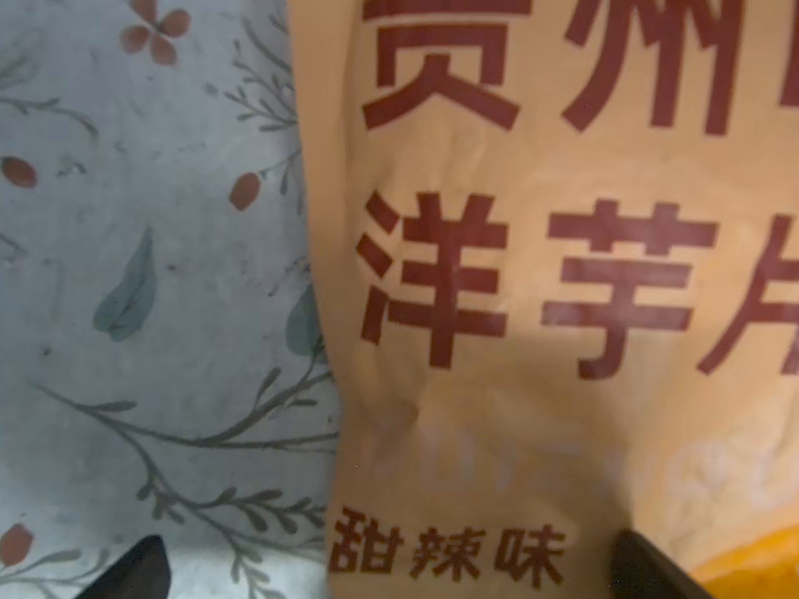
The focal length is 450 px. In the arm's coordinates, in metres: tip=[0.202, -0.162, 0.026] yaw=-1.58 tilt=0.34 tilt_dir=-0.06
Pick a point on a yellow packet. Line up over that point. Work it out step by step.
Yellow packet: at (662, 130)
Spot straight below the gripper: (385, 564)
Error right in the image ~ 0.041 m
Error up in the image ~ 0.078 m
Image right, in the arm's axes = (cos(yaw), sin(yaw)) = (cos(-1.58), sin(-1.58)) = (-0.009, -1.000)
Image up, in the arm's axes = (-sin(yaw), cos(yaw)) = (1.000, -0.009)
Move = error right * image right + error up * image up = 0.041 * (-0.009, -1.000) + 0.078 * (1.000, -0.009) = (0.078, -0.042) m
Target = tip + move = (0.202, -0.162) + (0.078, -0.042) = (0.280, -0.204) m
Length of the move = sqrt(0.078**2 + (-0.042)**2) = 0.089 m
Lined up before moving (within 0.02 m)? 0.089 >= 0.02, so no
